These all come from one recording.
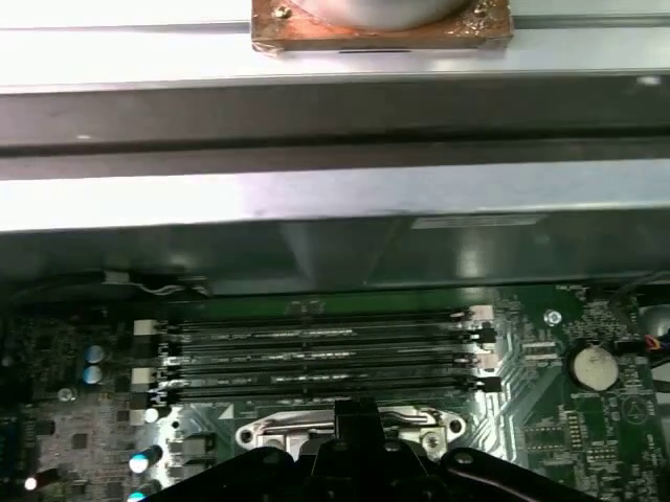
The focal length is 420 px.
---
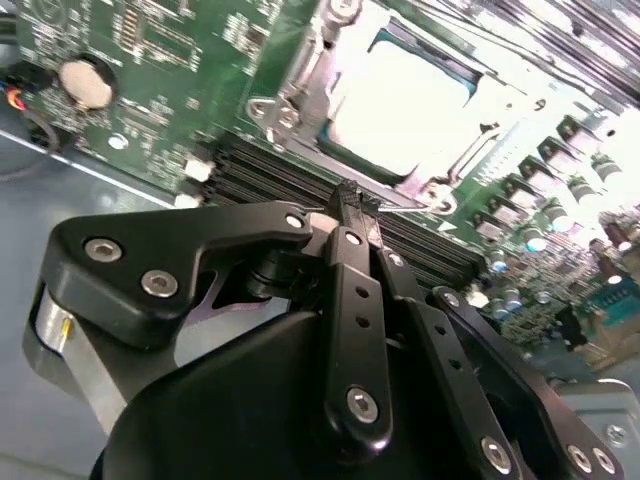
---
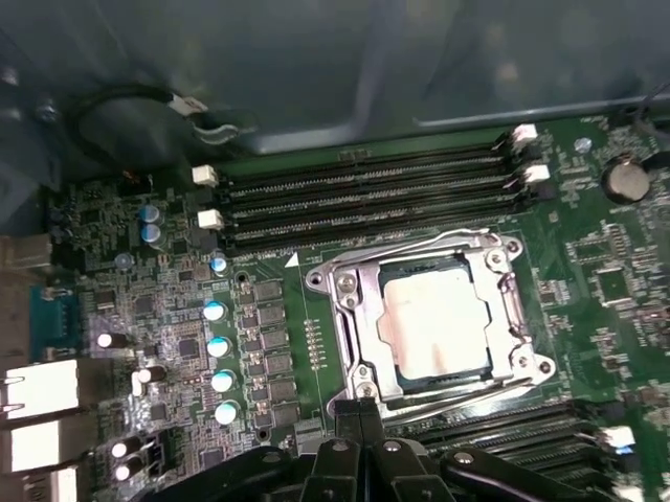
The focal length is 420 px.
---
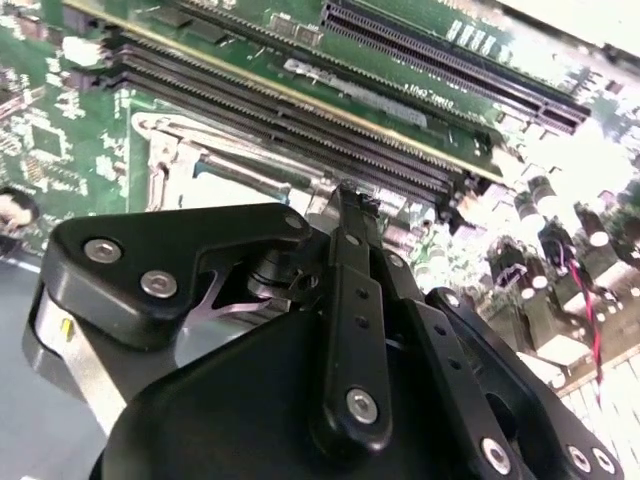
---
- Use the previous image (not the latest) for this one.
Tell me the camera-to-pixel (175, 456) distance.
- The distance between the lens and pixel (175, 456) is 16.6 cm.
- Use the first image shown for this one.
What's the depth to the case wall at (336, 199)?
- The z-distance from the camera to the case wall at (336, 199) is 5.3 cm.
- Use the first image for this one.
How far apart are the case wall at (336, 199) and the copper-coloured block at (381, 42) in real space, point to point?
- distance from the case wall at (336, 199) to the copper-coloured block at (381, 42) is roughly 23.0 cm
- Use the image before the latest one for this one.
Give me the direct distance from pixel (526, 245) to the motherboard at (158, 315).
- A straight line from pixel (526, 245) to the motherboard at (158, 315) would be 17.0 cm long.
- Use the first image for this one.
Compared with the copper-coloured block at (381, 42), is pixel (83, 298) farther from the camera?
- no
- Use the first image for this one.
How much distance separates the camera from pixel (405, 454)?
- Along the camera's viewing axis, pixel (405, 454) is 11.0 cm out.
